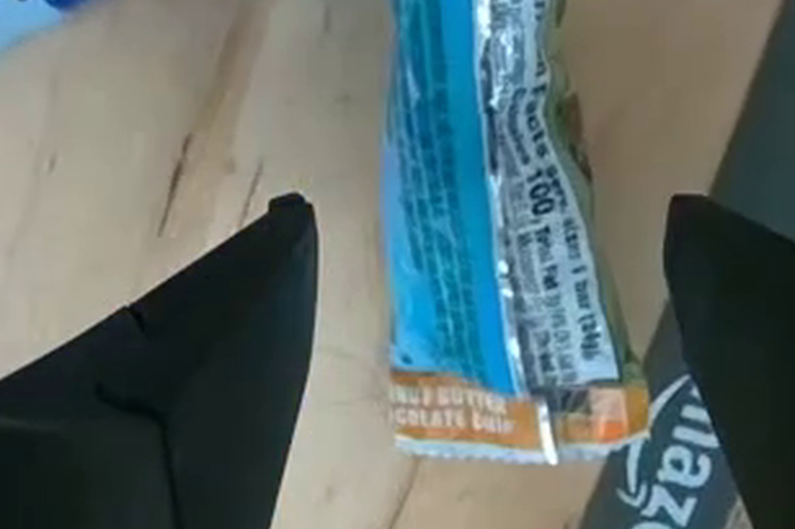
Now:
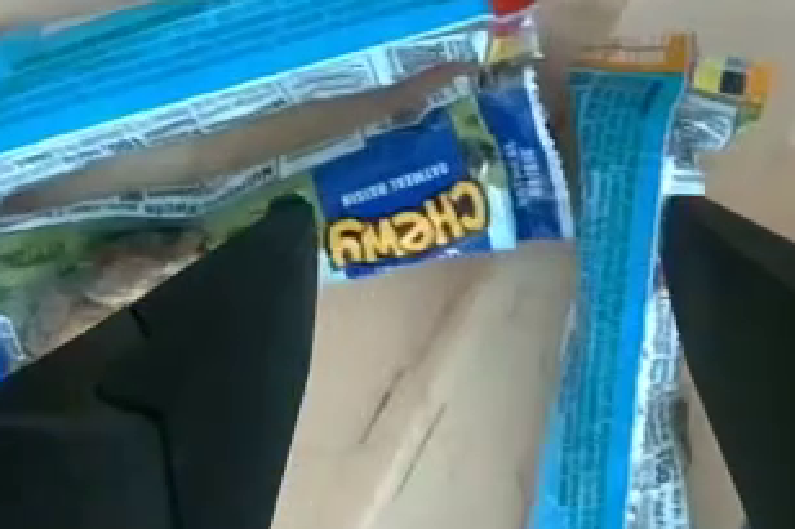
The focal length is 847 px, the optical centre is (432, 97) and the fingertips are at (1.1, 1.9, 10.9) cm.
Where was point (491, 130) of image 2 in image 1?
out of view
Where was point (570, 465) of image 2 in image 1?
[420, 227]
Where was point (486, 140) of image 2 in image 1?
out of view
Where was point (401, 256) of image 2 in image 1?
out of view
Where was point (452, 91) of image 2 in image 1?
out of view
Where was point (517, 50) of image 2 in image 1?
out of view
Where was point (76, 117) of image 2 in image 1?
out of view
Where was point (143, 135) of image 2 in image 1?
out of view
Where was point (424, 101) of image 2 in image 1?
out of view
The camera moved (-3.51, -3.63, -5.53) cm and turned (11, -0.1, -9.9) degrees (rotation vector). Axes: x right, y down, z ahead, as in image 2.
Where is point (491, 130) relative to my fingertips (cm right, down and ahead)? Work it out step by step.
In image 1: out of view, so can't triangulate
Depth ≈ 17.7 cm
Right of the camera = (x − centre x) × depth ÷ focal length = (491 − 432) × 17.7 ÷ 847 = 1.2 cm
Down from the camera = (y − centre y) × depth ÷ focal length = (130 − 97) × 17.7 ÷ 847 = 0.7 cm
From the fingertips = (right, down, depth) − fingertips = (1.2, 0.7, 17.7) − (1.1, 1.9, 10.9) = (0.1, -1.2, 6.8) cm
Between the fingers? no
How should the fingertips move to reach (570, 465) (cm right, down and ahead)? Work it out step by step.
In image 1: (420, 227)
Lens distortion: small
Corrected for the turn = (420, 227) rotated by (-11, 0.1, 9.9) degrees = (383, 396)
Parallax in x = 383 − 570 = -187 px
Pixels from centre = 383 − 432 = -49 px
Depth = (focal length × move right − pixels from centre × move ahead) ÷ parallax = (847 × (-3.51) − (-49) × (-5.53)) ÷ (-187) = (-2972.97 − 270.97) ÷ (-187) = -3243.94 ÷ (-187) = 17.3 cm
Right of the camera = (x − centre x) × depth ÷ focal length = (570 − 432) × 17.3 ÷ 847 = 2.8 cm
Down from the camera = (y − centre y) × depth ÷ focal length = (465 − 97) × 17.3 ÷ 847 = 7.5 cm
From the fingertips = (right, down, depth) − fingertips = (2.8, 7.5, 17.3) − (1.1, 1.9, 10.9) = (1.7, 5.6, 6.4) cm
Between the fingers? no
